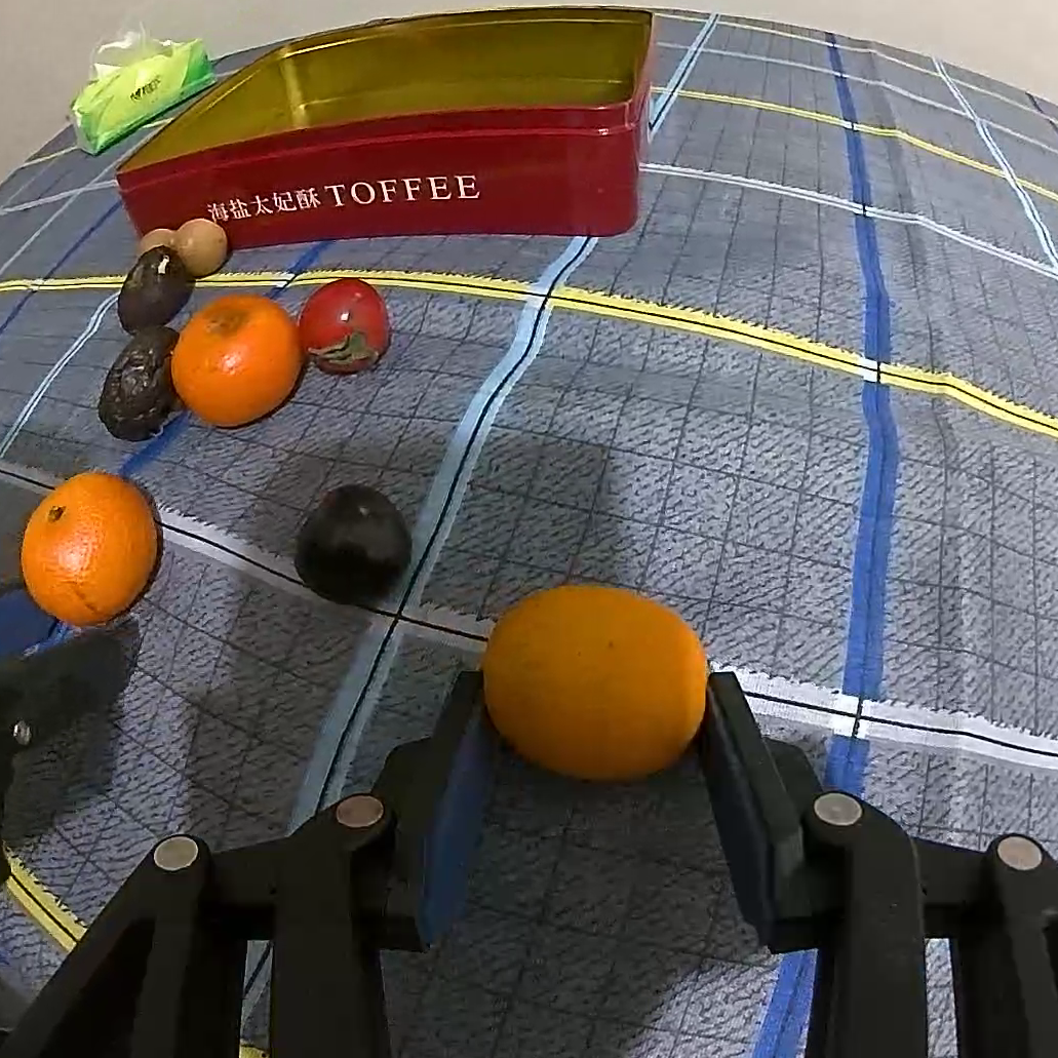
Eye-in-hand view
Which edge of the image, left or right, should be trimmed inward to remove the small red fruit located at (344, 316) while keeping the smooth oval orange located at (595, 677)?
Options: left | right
left
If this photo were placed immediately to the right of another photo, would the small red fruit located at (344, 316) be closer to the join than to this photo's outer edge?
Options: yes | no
yes
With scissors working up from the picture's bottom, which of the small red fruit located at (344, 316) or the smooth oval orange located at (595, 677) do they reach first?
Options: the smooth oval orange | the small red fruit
the smooth oval orange
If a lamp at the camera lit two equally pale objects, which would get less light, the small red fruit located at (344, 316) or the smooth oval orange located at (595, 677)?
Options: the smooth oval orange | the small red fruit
the small red fruit
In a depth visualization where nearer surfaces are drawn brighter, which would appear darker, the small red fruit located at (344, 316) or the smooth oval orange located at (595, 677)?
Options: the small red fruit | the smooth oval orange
the small red fruit
